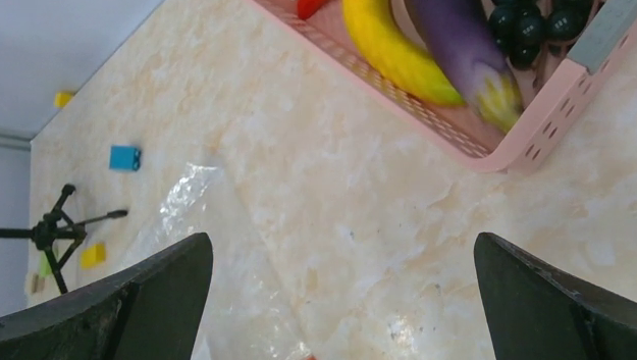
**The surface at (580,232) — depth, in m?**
It's roughly 0.244 meters from the lens.

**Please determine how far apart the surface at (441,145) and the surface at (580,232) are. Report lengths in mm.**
Close to 105 millimeters.

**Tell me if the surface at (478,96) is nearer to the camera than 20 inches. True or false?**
True

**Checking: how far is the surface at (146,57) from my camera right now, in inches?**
Roughly 25.1 inches.

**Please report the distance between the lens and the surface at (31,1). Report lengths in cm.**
It's 63.9 centimeters away.

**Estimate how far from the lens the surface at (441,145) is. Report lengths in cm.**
Roughly 22.0 centimeters from the viewpoint.

